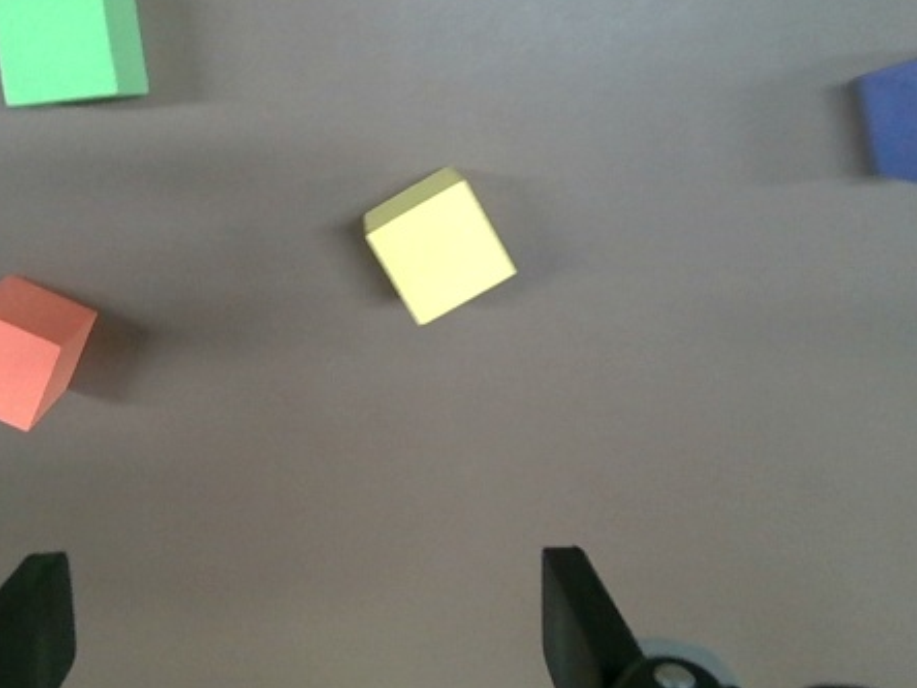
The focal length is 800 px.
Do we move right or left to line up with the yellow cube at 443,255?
Right

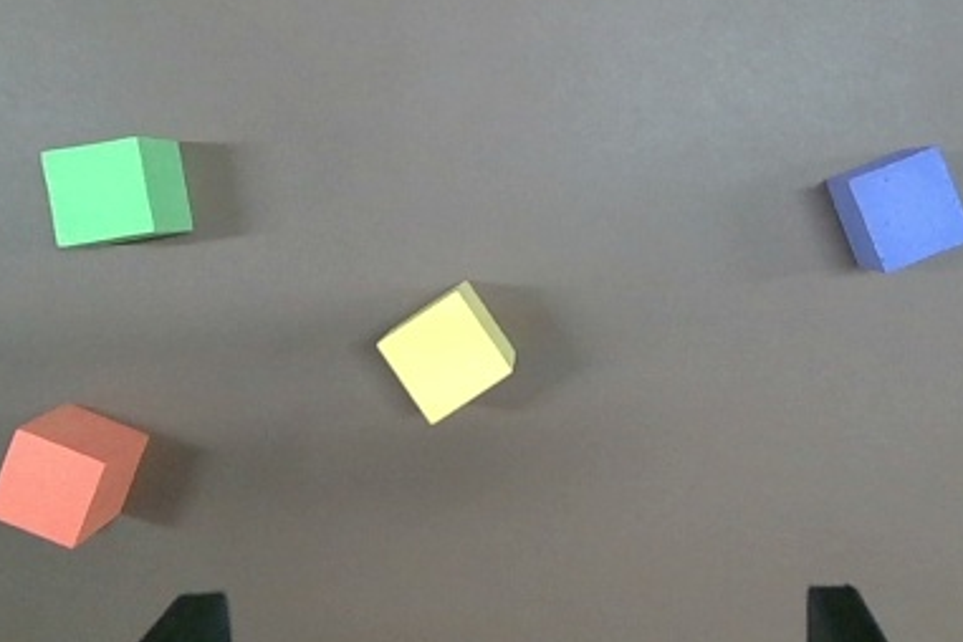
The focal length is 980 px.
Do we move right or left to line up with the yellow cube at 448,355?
Left

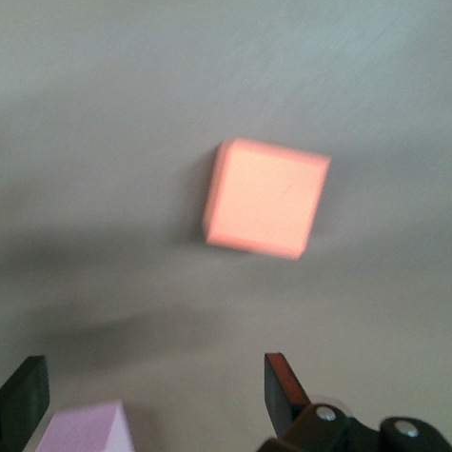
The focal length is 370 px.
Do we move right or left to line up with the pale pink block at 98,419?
Left

